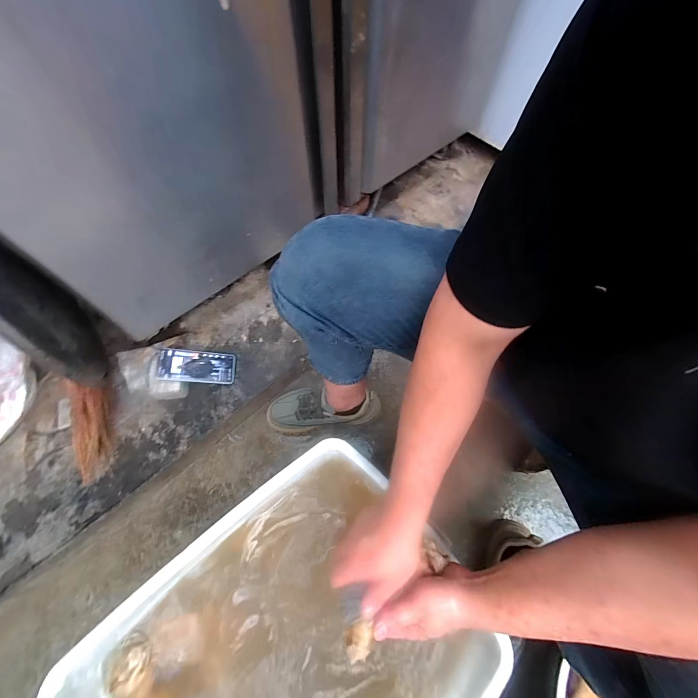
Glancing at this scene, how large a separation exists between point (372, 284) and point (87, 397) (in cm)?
66.8

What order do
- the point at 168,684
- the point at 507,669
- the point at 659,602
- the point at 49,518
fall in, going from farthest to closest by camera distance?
the point at 49,518 → the point at 168,684 → the point at 507,669 → the point at 659,602

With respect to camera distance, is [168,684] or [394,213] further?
[394,213]

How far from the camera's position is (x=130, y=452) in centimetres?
70.1

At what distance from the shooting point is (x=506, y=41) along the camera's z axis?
92.6cm

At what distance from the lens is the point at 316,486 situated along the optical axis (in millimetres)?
535

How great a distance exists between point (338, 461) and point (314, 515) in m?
0.11

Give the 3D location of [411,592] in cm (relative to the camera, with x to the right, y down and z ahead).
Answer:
(7.5, 29.0, 37.0)

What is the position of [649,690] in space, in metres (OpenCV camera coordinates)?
(0.287, 0.326, 0.296)

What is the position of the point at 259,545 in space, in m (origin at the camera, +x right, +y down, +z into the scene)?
(-0.147, 0.323, 0.511)

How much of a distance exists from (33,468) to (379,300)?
0.84 meters

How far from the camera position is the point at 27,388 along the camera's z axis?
0.69 metres

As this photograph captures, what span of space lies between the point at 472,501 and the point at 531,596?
47.3cm

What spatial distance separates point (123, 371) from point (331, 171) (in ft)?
2.27

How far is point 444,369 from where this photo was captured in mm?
316

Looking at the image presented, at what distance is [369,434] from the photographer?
2.625ft

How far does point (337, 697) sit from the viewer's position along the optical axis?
43.7 cm

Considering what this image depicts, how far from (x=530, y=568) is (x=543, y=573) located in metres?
0.01

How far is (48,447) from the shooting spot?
0.68m

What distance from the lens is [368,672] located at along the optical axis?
452 millimetres

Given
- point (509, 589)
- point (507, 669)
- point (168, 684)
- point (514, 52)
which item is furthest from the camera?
point (514, 52)

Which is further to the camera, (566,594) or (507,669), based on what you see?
(507,669)
